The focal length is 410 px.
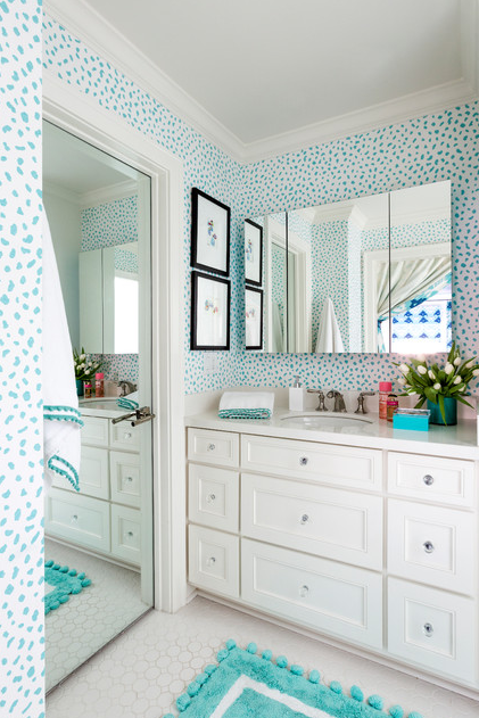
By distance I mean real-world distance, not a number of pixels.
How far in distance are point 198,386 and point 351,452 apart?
962mm

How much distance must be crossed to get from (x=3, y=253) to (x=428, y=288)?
1.86 meters

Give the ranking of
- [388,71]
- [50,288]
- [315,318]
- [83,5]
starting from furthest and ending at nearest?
[315,318]
[388,71]
[83,5]
[50,288]

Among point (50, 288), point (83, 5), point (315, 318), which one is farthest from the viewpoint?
point (315, 318)

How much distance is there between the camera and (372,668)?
5.72 ft

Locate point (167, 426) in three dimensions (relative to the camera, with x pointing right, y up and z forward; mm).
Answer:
(-357, -336, 2106)

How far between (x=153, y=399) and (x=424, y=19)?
6.61 ft

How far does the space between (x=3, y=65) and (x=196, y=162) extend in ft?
5.38

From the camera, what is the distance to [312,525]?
6.04 feet

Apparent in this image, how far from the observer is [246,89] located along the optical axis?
80.3 inches

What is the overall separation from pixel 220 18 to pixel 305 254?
1.18m

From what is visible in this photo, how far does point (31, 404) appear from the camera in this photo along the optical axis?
2.66 ft

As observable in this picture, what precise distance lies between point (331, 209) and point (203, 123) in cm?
85

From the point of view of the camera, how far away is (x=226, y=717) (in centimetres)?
152

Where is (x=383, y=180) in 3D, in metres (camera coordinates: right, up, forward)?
(0.78, 0.96, 2.18)

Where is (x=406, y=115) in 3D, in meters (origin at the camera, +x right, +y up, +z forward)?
(0.86, 1.26, 2.08)

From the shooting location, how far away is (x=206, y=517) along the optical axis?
2.17 m

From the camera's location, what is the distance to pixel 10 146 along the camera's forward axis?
76 cm

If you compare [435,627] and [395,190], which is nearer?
[435,627]

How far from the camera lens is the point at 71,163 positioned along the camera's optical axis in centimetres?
173

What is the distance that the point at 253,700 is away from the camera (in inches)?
62.4

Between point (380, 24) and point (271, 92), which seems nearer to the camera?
point (380, 24)
